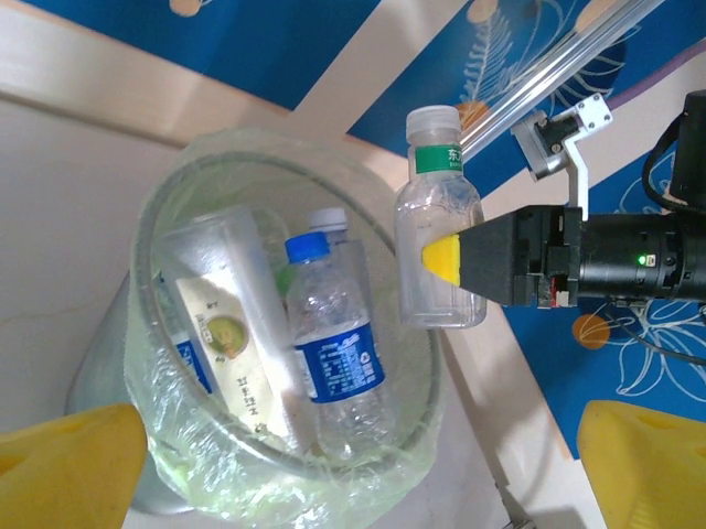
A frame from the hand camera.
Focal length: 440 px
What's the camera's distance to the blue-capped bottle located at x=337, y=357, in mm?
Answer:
roughly 282 millimetres
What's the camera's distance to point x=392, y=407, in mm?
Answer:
roughly 301 millimetres
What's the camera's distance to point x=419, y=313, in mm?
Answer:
roughly 321 millimetres
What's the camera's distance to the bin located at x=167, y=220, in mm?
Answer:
roughly 273 millimetres
